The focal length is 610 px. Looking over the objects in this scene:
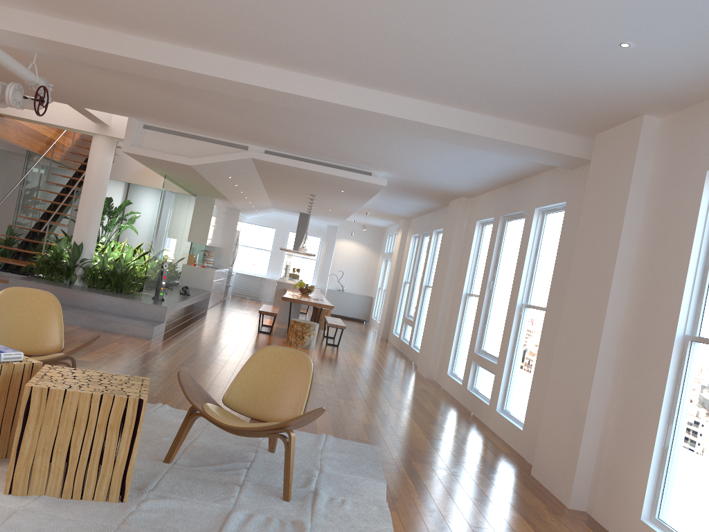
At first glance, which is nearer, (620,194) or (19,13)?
(620,194)

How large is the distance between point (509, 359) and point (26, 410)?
4675 millimetres

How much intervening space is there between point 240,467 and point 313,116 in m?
3.37

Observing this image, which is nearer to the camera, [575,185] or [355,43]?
[355,43]

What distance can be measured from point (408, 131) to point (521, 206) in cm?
200

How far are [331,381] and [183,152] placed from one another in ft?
11.6

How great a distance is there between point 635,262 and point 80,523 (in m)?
3.71

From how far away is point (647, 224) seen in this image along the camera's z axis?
4212mm

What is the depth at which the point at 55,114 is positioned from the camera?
8.80 metres

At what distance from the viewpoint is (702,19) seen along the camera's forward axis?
2870mm

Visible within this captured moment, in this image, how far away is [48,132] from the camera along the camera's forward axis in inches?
417

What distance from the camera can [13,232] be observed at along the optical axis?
9858 millimetres

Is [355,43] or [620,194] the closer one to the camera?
[355,43]

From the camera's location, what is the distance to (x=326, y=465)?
413 cm

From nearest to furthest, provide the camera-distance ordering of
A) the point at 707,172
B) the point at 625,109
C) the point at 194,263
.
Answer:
the point at 707,172
the point at 625,109
the point at 194,263

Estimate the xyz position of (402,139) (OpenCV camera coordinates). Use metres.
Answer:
(0.48, -1.25, 6.08)

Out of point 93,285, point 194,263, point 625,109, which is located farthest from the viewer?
point 194,263

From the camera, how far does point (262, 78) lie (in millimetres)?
4867

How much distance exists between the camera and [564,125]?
16.1 feet

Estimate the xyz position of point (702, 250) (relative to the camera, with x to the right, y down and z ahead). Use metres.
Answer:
(2.08, -0.09, 3.68)

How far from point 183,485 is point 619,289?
311 centimetres

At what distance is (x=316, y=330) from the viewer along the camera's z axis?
972cm

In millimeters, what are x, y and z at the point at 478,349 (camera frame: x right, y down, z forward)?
(1491, 1007, 7410)
